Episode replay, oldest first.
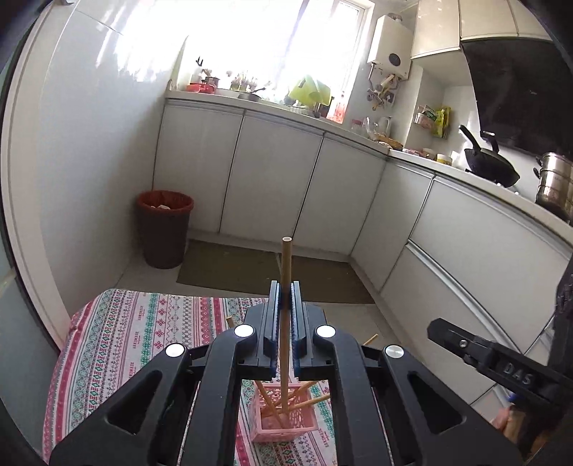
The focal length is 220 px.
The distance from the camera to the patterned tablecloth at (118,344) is 29.0 centimeters.
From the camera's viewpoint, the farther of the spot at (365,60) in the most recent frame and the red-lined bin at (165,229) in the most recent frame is the spot at (365,60) in the most recent frame.
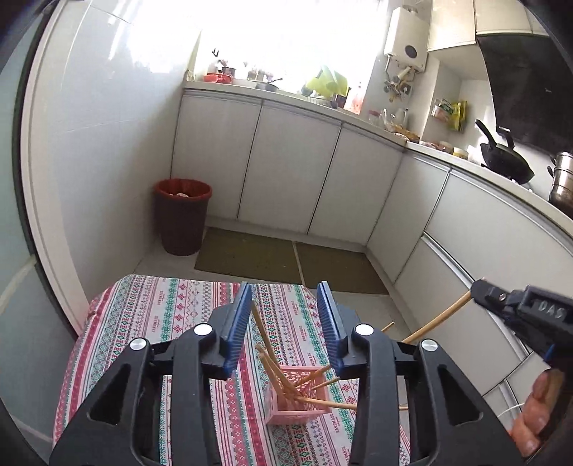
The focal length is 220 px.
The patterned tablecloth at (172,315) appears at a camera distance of 39.2 centimeters.
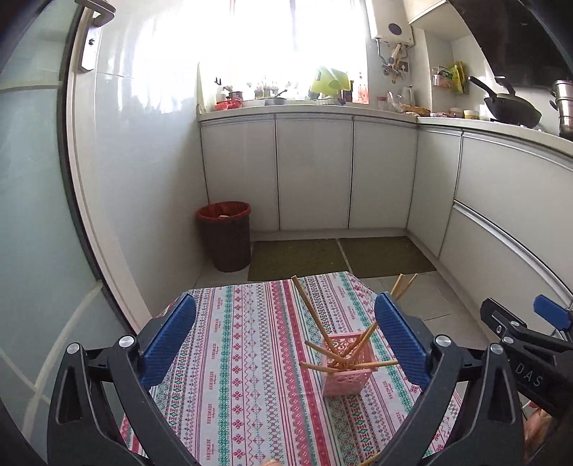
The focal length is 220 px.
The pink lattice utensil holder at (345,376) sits 26.4 centimeters from the camera.
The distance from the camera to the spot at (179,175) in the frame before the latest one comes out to 103.4 centimeters.
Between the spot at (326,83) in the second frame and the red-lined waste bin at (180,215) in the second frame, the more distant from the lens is the spot at (326,83) in the second frame.
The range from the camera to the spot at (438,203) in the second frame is 79.9 centimeters.
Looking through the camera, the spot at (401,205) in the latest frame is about 122.4 centimeters away.
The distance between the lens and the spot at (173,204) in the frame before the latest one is 81.1 centimeters.
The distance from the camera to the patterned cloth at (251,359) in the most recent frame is 38.3 centimeters.
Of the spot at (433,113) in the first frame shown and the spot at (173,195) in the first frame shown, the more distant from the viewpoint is the spot at (433,113) in the first frame shown.
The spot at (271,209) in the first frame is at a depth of 116.2 centimeters.
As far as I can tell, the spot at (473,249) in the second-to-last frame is 59.1 centimeters from the camera.
